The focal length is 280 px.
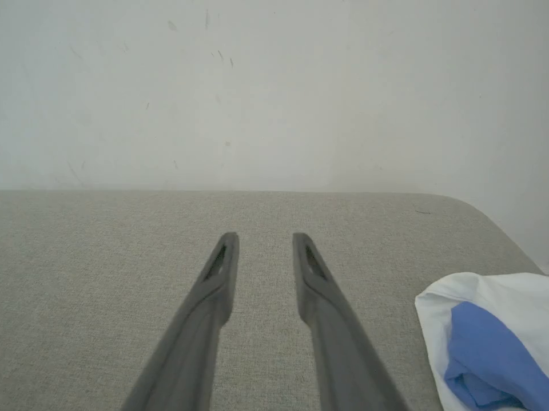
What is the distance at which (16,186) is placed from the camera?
696mm

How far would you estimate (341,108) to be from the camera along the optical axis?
1.727 feet

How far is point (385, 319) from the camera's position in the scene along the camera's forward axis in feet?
0.851

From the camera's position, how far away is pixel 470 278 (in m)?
0.248

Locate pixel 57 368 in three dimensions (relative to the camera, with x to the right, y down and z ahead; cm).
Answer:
(-17.7, 13.4, 21.8)

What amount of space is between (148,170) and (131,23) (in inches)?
11.52

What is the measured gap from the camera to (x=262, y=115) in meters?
0.545

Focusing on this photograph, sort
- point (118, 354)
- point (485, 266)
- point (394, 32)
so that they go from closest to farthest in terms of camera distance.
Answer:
1. point (118, 354)
2. point (485, 266)
3. point (394, 32)

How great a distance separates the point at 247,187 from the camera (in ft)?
2.085

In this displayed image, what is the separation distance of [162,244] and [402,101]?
1.535 ft

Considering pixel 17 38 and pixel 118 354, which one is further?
pixel 17 38

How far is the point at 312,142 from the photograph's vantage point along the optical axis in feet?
1.858

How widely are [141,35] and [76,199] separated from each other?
12.12 inches

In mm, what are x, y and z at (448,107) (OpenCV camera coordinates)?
(312, -176, 510)

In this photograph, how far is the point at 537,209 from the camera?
0.609 meters

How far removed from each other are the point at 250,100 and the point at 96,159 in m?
0.387

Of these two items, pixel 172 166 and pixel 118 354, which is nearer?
pixel 118 354

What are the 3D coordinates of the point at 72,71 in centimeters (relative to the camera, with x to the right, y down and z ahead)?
(-39.4, -26.2, 52.4)

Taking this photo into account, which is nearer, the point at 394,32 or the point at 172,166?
the point at 394,32

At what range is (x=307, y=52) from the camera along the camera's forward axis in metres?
0.478

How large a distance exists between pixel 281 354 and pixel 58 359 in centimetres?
18.6

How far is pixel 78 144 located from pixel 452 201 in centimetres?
76.4

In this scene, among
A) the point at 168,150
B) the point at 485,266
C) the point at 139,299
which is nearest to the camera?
the point at 139,299
